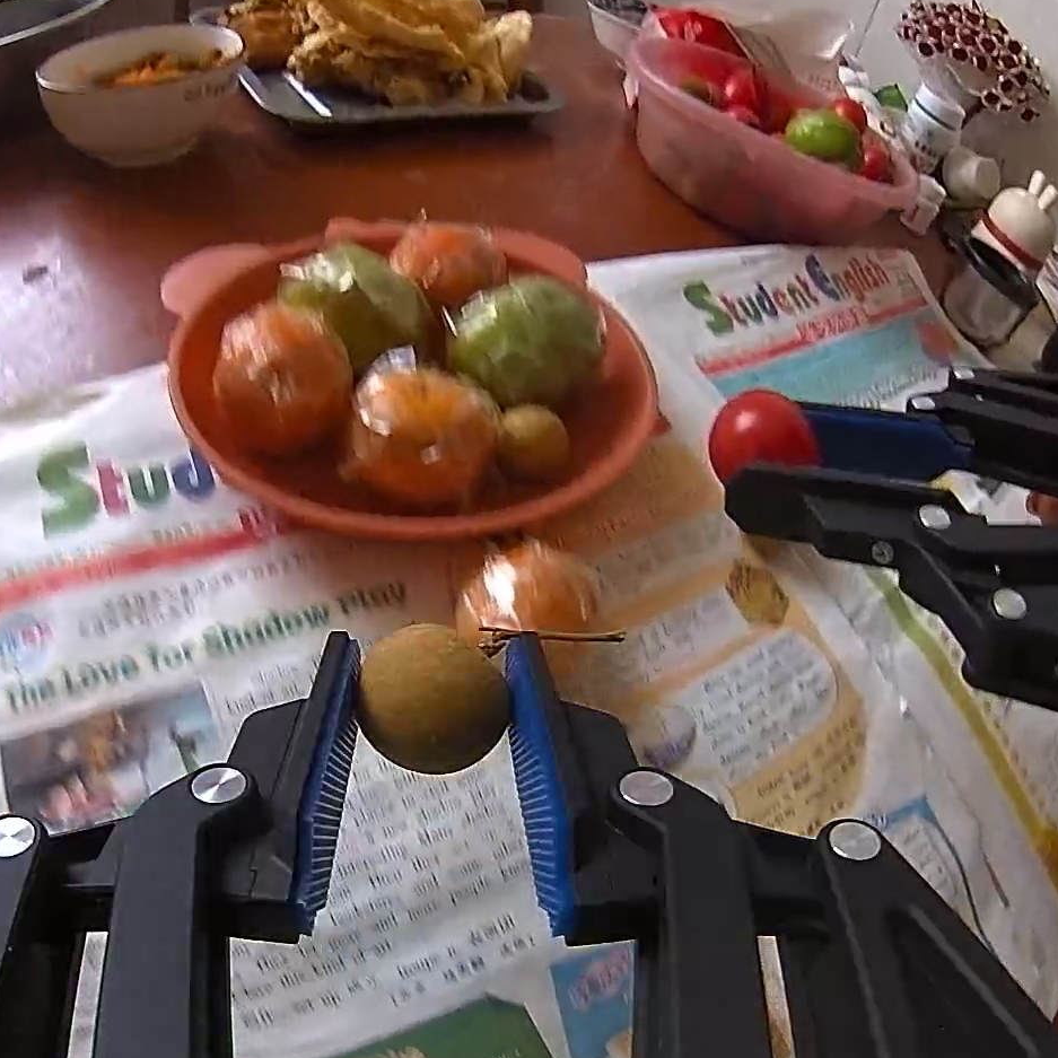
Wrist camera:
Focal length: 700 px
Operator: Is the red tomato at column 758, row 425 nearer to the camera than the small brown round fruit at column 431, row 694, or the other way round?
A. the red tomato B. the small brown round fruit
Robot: B
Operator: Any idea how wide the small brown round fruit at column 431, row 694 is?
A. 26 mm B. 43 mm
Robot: A
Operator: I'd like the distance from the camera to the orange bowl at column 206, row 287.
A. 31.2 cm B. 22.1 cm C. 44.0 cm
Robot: B
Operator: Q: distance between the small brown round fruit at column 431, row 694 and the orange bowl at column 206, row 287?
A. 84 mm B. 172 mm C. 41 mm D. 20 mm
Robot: B
